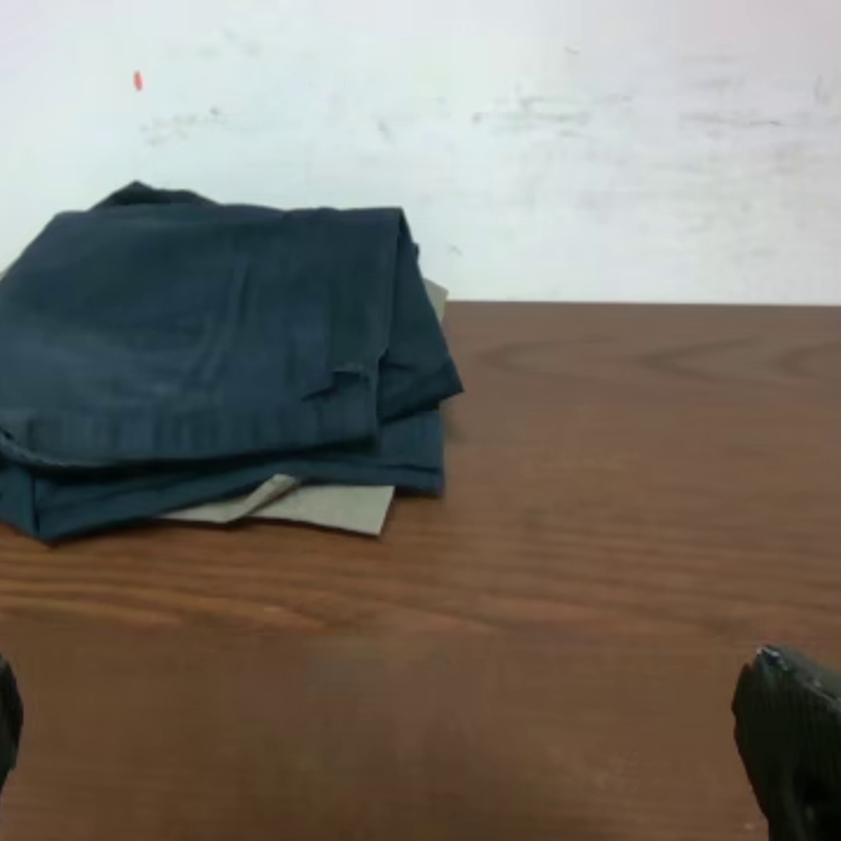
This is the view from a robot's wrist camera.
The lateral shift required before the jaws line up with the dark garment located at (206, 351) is 90 millimeters to the left.
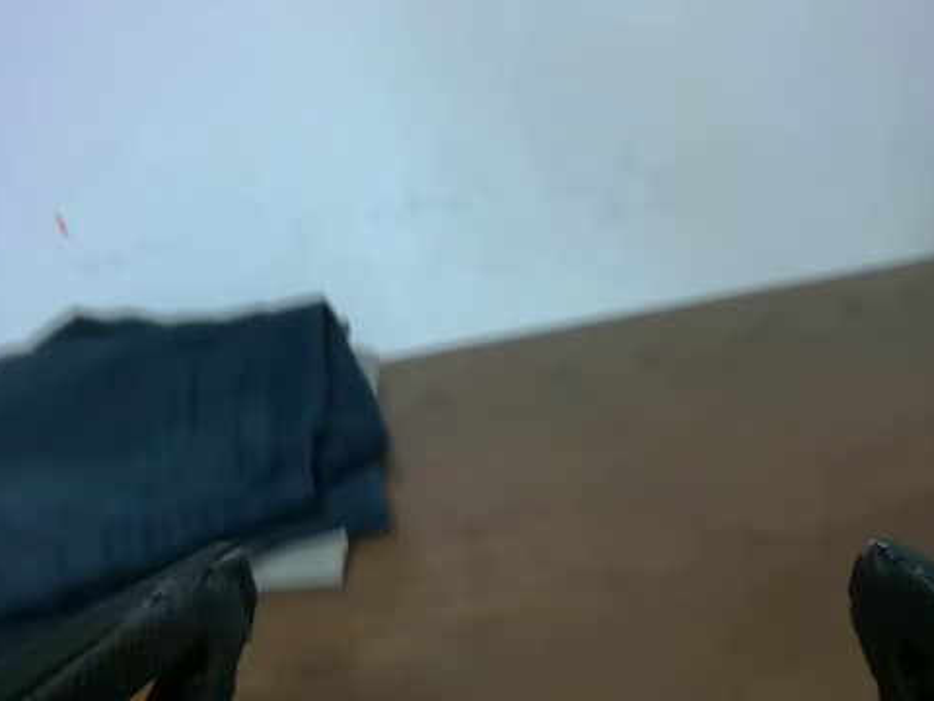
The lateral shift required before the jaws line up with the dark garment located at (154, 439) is 245 millimeters to the left.
